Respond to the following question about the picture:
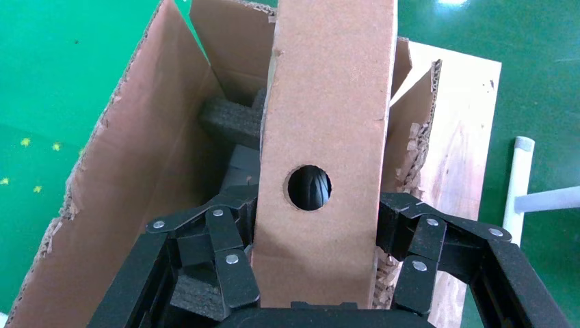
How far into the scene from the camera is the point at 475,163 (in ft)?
2.785

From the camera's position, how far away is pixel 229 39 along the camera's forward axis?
0.371 meters

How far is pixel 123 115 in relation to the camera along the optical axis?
1.005 feet

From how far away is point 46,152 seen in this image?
1.679 ft

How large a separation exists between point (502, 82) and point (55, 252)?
1.128m

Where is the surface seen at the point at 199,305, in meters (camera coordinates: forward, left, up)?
(0.382, 0.119, -0.178)

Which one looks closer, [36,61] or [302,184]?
[302,184]

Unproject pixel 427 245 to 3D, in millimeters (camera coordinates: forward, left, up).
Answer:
(95, -43, -25)

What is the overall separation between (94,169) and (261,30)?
0.231 meters

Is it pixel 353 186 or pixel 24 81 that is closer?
pixel 353 186

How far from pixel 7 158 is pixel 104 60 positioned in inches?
9.31

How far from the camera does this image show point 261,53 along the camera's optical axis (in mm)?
377

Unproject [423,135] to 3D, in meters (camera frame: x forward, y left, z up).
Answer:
(0.260, -0.115, 0.028)

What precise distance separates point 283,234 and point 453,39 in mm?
1059

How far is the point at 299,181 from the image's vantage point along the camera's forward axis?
12.3 centimetres

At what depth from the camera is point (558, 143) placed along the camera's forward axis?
880 mm

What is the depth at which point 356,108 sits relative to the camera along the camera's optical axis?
0.397ft

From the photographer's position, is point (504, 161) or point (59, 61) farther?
point (504, 161)

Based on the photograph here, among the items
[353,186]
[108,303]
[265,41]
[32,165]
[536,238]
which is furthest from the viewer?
[536,238]

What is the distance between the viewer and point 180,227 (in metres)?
0.106

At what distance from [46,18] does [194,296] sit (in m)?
0.576

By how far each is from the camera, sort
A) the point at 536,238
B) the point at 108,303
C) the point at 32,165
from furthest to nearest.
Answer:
the point at 536,238, the point at 32,165, the point at 108,303
